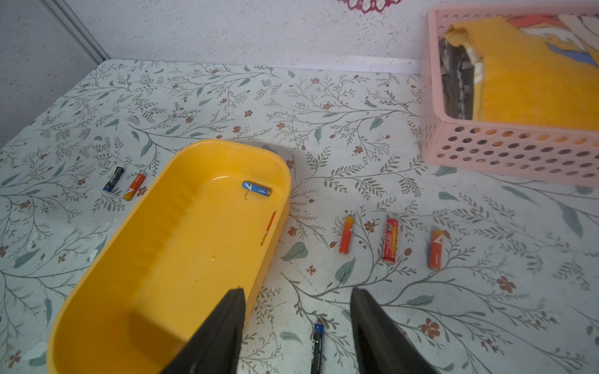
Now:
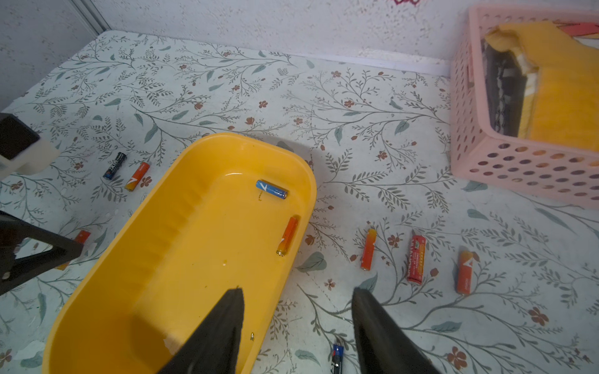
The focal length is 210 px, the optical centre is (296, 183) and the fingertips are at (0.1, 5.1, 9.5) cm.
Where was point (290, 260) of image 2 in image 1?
[269, 249]
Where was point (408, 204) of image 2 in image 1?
[383, 192]
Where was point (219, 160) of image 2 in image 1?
[206, 166]
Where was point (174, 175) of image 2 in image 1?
[163, 182]
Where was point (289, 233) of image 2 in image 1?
[271, 226]
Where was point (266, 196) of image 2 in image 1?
[251, 195]
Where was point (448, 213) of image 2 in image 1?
[420, 197]
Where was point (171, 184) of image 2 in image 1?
[161, 190]
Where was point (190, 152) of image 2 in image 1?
[177, 159]
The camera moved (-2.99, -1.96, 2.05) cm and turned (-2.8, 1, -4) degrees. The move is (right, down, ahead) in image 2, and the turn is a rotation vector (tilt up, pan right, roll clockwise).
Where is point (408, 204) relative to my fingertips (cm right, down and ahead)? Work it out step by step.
In image 1: (383, 192)
Lens distortion: small
Corrected for the turn = (383, 192) rotated by (2.8, -1, 4) degrees = (378, 188)
Parallax in x = 378 − 408 = -30 px
Pixels from centre = 378 − 296 = 82 px
Depth = (focal length × move right − pixels from centre × move ahead) ÷ parallax = (210 × (-2.99) − 82 × 2.05) ÷ (-30) = (-627.9 − 168.1) ÷ (-30) = -796 ÷ (-30) = 26.5 cm
Right of the camera ≈ 14.2 cm
Down from the camera ≈ 2.5 cm
Offset = (right, down, depth) − fingertips = (14.2, 2.5, 26.5) − (0.1, 5.1, 9.5) = (14.1, -2.6, 17.0) cm
Between the fingers? no
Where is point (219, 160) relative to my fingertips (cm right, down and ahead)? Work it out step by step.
In image 1: (206, 166)
Lens distortion: small
Corrected for the turn = (206, 166) rotated by (2.8, -1, 4) degrees = (203, 149)
Parallax in x = 203 − 219 = -16 px
Pixels from centre = 203 − 296 = -93 px
Depth = (focal length × move right − pixels from centre × move ahead) ÷ parallax = (210 × (-2.99) − (-93) × 2.05) ÷ (-16) = (-627.9 − (-190.65)) ÷ (-16) = -437.25 ÷ (-16) = 27.3 cm
Right of the camera ≈ -10.1 cm
Down from the camera ≈ -2.7 cm
Offset = (right, down, depth) − fingertips = (-10.1, -2.7, 27.3) − (0.1, 5.1, 9.5) = (-10.2, -7.8, 17.8) cm
Between the fingers? no
